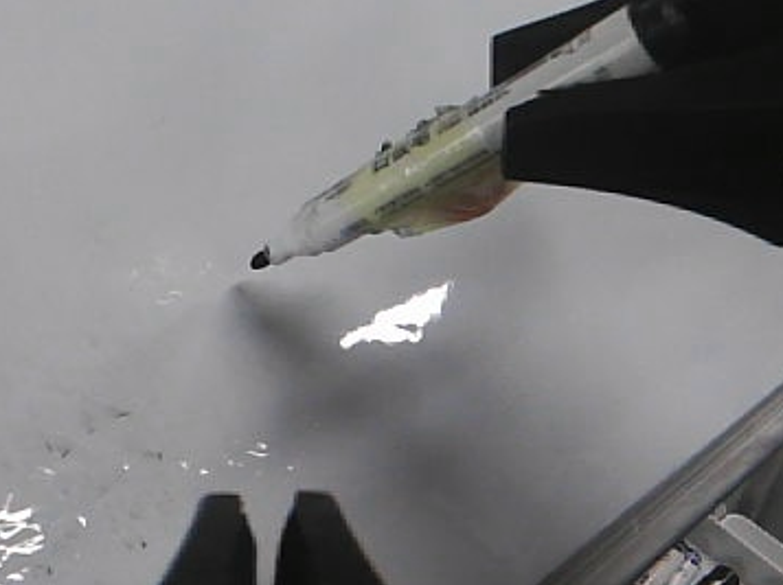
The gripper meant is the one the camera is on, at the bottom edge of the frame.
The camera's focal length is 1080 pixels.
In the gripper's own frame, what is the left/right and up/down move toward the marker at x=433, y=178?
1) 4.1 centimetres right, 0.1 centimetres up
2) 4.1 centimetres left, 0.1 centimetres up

1

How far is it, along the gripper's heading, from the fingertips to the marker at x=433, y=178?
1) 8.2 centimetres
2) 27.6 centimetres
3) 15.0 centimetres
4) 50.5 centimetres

3

